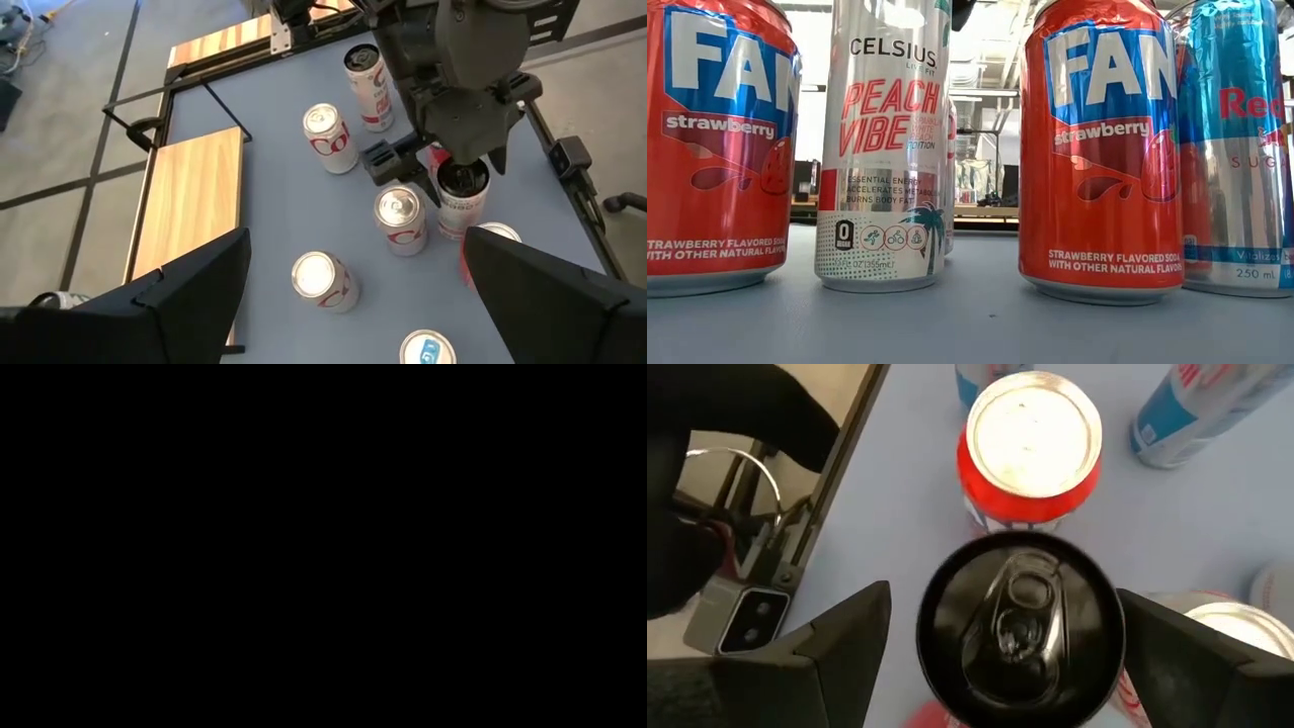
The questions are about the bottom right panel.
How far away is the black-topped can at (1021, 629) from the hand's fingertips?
The Euclidean distance from the gripper fingertips to the black-topped can at (1021, 629) is 0.9 in.

